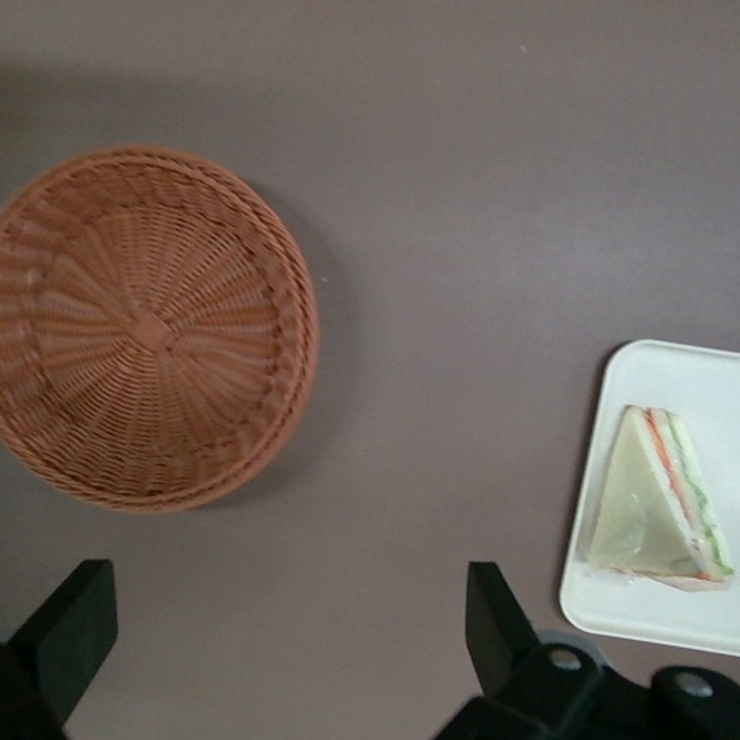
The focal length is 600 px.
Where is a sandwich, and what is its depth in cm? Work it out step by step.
Location: (657, 500)
Edges: (655, 579), (689, 440)
Size in pixels = sqrt((689 - 655)^2 + (579 - 440)^2) = 143 px
Physical size: about 12.5 cm
Depth = focal length * physical size / size in pixels = 600 * 12.5 / 143 = 52.4 cm
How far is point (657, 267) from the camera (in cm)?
50.3
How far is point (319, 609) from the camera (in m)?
0.55
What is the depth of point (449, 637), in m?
0.55
